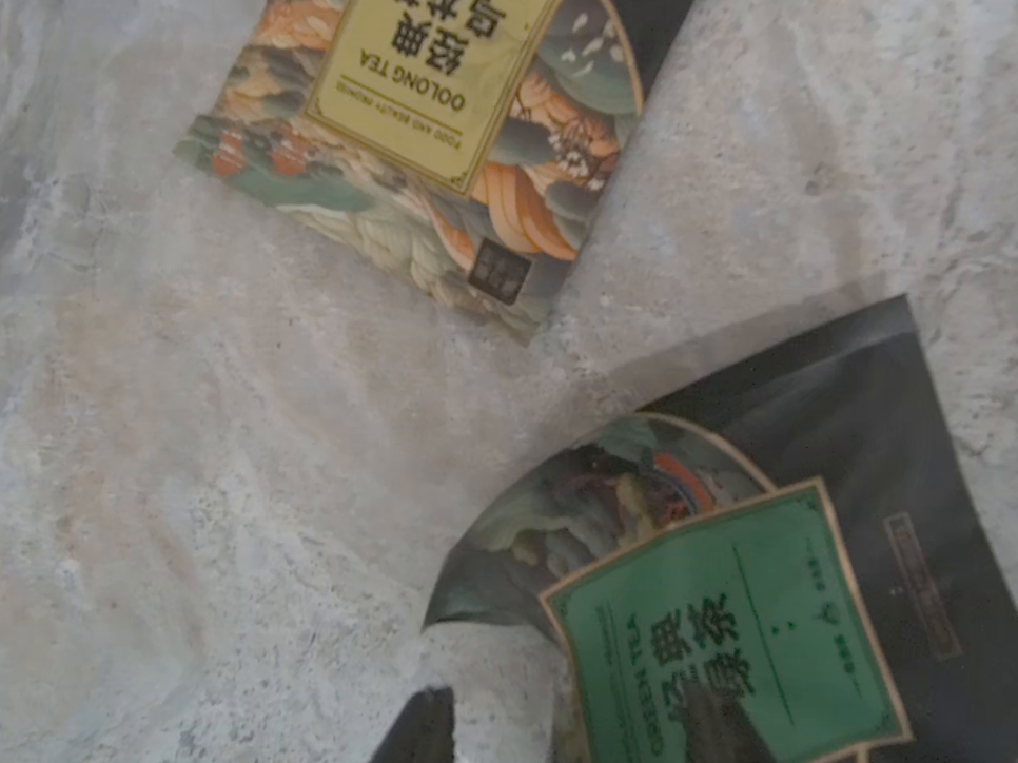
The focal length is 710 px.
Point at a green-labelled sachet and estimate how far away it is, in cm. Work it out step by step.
Location: (747, 632)
Edges: (588, 715), (865, 616)
Size in pixels = sqrt((865 - 588)**2 + (715 - 616)**2) = 294 px
Physical size ~ 4.5 cm
Distance from the camera = focal length * physical size / size in pixels = 710 * 4.5 / 294 = 10.9 cm
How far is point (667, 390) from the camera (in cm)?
11.8
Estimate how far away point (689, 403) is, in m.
0.114
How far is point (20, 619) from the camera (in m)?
0.140
